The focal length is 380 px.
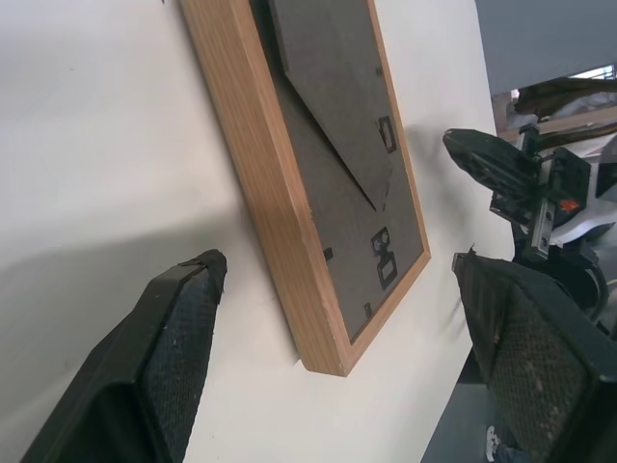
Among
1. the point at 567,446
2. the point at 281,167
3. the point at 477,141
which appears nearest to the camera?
the point at 567,446

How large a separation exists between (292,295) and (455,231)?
0.792 feet

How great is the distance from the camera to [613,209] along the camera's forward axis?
0.270 metres

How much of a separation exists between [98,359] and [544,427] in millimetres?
76

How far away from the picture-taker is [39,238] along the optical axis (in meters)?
0.084

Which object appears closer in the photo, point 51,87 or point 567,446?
point 567,446

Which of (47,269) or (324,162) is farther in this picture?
(324,162)

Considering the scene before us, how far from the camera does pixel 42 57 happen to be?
8.8cm

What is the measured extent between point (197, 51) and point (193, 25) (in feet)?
0.043

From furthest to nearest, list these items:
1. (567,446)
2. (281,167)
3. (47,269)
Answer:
1. (281,167)
2. (47,269)
3. (567,446)

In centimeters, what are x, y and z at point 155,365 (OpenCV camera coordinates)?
(-2.5, 2.2, 6.1)

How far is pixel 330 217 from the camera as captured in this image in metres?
0.138

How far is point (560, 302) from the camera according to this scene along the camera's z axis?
0.224 feet

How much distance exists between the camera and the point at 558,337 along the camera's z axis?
6.2 cm

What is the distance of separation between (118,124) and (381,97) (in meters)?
0.129

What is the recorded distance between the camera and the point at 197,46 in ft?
0.378

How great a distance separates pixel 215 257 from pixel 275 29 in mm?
72

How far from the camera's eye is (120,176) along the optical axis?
100mm

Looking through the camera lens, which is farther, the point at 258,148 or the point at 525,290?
the point at 258,148

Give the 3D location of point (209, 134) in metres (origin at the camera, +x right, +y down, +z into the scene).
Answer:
(-0.033, -0.033, 0.127)

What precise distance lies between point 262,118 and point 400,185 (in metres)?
0.106

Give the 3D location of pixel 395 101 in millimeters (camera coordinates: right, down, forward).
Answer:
(48, -72, 206)

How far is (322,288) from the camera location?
13.1 centimetres
